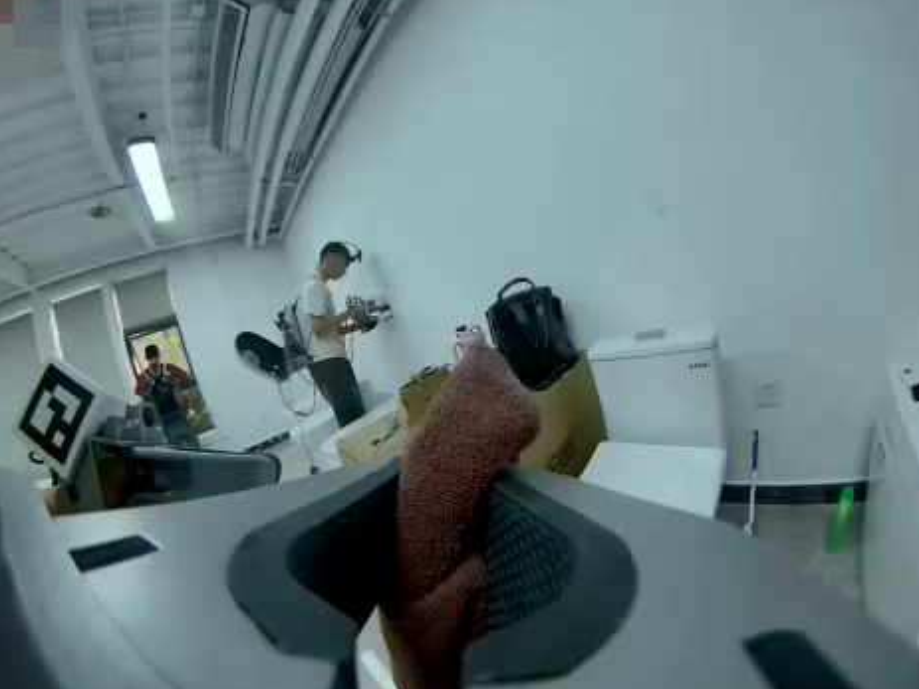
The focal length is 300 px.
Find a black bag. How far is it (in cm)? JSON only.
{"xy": [526, 322], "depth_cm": 96.5}
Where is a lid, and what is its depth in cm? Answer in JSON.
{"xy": [654, 340], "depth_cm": 69.6}
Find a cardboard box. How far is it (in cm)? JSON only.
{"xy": [570, 435], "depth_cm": 87.9}
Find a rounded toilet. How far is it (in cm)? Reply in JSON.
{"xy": [659, 386], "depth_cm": 68.6}
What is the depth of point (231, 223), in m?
3.079
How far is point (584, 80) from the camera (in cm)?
78.3
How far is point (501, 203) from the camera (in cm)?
117.6
